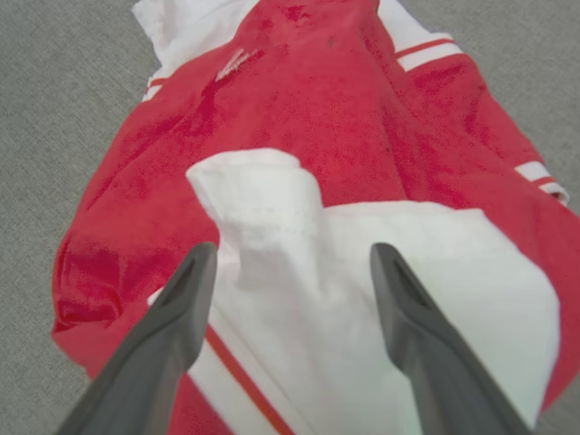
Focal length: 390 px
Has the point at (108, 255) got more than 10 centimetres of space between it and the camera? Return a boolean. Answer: True
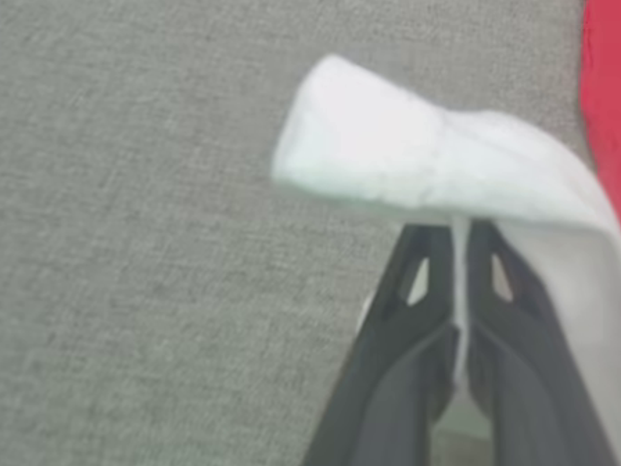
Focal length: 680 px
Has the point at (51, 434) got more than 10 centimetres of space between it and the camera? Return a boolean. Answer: True
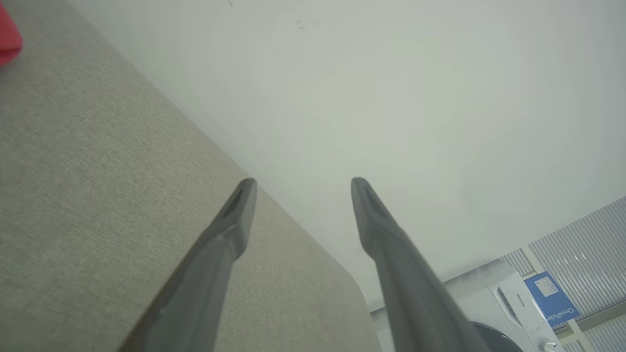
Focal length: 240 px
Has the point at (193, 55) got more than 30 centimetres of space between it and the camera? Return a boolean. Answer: True
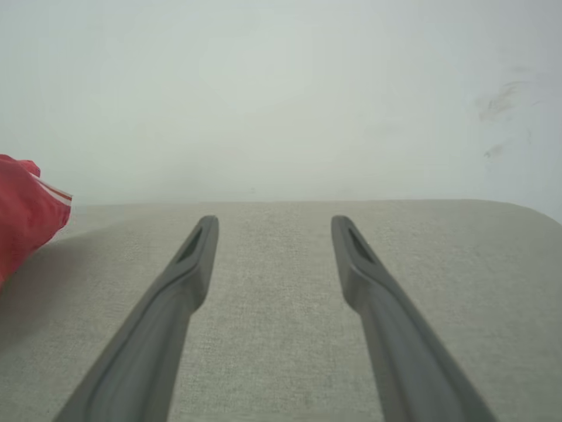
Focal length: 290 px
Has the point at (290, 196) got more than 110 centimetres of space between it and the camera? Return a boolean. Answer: False
